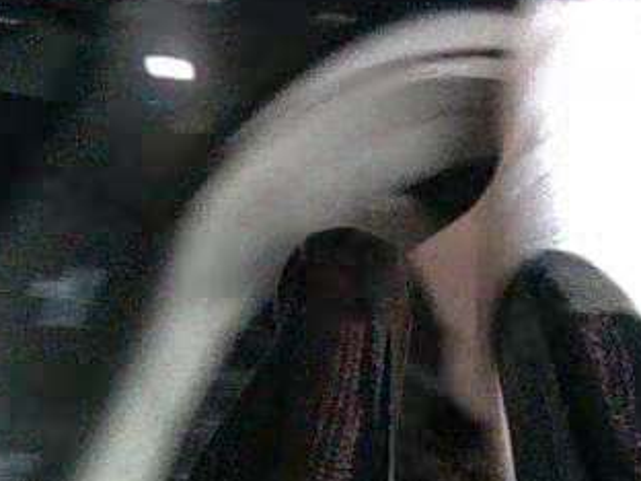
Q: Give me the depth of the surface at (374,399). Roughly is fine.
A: 3 in
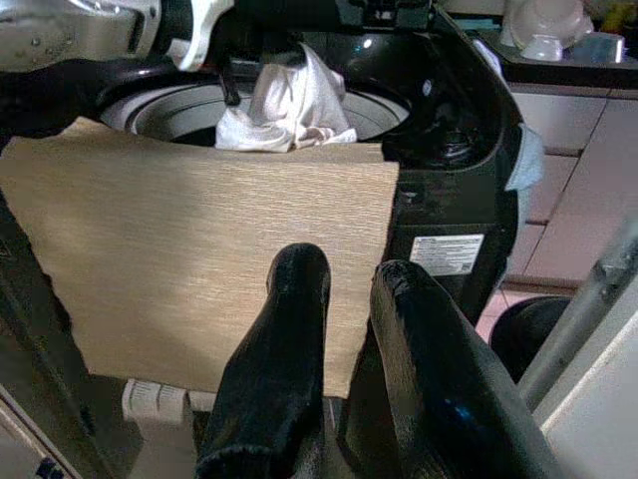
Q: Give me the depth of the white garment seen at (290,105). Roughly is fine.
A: 14 in
